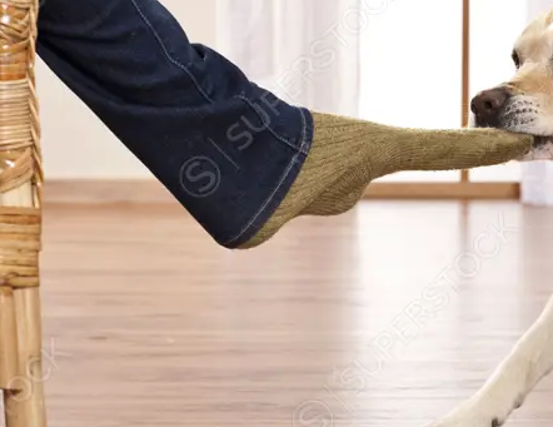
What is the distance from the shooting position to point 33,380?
3.90 ft

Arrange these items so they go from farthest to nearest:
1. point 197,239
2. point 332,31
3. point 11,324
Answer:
1. point 332,31
2. point 197,239
3. point 11,324

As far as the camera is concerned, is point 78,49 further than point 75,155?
No

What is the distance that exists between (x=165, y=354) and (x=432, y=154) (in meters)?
0.94

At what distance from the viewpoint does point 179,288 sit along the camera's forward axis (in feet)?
9.76

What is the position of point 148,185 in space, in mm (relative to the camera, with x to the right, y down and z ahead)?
(-404, -88, 4554)

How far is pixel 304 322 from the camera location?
103 inches

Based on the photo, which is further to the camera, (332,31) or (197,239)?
(332,31)

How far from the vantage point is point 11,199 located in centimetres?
118

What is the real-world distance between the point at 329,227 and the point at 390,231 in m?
0.17

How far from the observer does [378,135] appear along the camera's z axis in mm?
1426

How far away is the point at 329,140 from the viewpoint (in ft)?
4.57

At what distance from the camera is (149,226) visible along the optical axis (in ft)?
13.1

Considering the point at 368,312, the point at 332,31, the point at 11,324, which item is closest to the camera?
the point at 11,324

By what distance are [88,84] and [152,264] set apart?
198 cm

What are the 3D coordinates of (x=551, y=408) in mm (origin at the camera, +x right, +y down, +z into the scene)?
(380, 271, 1952)

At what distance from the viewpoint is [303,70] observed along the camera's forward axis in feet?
14.4

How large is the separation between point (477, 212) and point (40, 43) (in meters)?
2.99

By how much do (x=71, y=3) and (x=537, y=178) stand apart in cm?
322

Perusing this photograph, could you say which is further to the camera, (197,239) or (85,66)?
(197,239)

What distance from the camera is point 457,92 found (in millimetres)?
4722

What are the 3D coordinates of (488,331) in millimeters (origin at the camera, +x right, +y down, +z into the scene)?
(375, 208, 2497)

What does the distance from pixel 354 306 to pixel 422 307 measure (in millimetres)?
134
